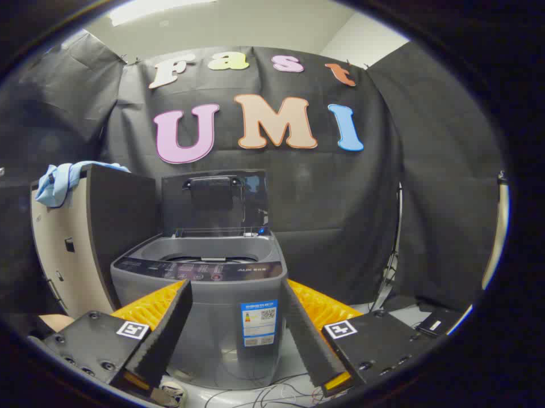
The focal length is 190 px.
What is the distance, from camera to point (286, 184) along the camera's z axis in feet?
2.296

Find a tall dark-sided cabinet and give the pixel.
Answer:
(91,238)

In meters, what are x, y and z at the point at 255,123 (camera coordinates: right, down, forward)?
(-0.054, -0.362, 0.666)

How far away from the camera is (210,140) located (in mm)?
644

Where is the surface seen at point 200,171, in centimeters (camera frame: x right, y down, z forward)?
(-26.6, -14.3, 64.7)

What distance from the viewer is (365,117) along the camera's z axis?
0.764 meters

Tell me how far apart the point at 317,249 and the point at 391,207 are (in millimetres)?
460

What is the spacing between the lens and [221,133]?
65.0cm

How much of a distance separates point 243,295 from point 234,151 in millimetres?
586

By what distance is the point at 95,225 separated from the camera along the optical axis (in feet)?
0.687

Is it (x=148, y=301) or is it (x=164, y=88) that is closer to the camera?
(x=148, y=301)

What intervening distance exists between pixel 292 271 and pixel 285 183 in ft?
1.322

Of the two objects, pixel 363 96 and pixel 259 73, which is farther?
pixel 363 96

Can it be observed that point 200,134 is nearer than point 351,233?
Yes

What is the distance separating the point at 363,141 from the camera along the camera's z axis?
757 mm

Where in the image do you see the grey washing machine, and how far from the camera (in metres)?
(209, 300), 0.209 metres

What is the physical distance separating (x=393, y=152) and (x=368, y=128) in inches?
7.74

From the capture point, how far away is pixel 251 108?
661mm

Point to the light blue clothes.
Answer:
(58,184)

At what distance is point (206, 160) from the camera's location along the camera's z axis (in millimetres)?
648

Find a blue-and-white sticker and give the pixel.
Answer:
(259,323)
